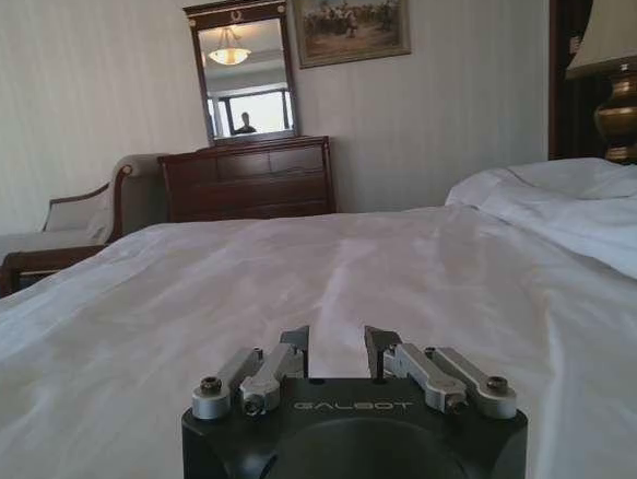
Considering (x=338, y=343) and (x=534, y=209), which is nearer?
(x=338, y=343)

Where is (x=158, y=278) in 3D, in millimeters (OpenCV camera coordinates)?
(-294, 71, 786)

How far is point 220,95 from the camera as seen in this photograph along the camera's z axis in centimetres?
314.5

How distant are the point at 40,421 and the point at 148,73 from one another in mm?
3296

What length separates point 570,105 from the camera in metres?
2.83

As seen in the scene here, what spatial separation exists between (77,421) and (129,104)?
333.8 cm

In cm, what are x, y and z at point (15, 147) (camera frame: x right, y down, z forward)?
(-242.0, -73.9, 339.0)

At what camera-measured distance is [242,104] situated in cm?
315.1

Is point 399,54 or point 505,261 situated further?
point 399,54

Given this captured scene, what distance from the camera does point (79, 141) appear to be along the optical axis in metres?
3.34

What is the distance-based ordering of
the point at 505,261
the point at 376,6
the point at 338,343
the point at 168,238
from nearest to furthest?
1. the point at 338,343
2. the point at 505,261
3. the point at 168,238
4. the point at 376,6

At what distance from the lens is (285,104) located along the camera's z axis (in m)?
3.13

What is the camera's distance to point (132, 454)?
1.086 feet

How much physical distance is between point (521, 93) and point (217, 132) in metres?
2.20

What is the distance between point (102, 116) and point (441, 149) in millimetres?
2592

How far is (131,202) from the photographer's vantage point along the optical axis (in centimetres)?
276.7

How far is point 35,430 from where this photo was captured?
372 millimetres

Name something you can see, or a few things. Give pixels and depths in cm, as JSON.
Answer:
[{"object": "lit lamp", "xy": [625, 59], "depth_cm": 167.3}]
